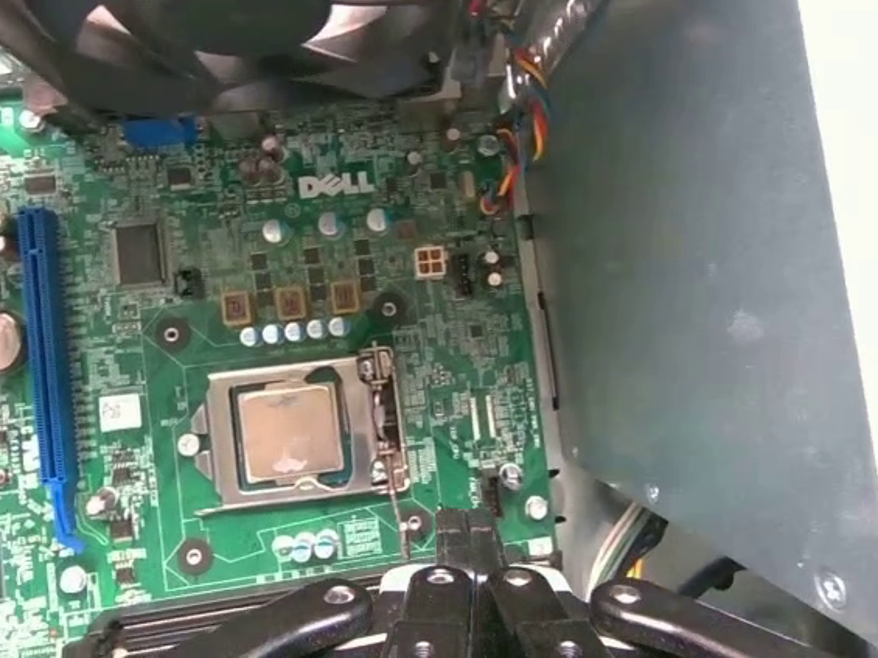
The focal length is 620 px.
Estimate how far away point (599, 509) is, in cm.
22.8
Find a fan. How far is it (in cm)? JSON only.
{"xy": [149, 13], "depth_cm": 11.6}
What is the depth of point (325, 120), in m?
0.219
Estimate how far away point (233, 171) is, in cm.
21.5
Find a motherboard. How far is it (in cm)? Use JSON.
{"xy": [229, 358], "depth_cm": 21.0}
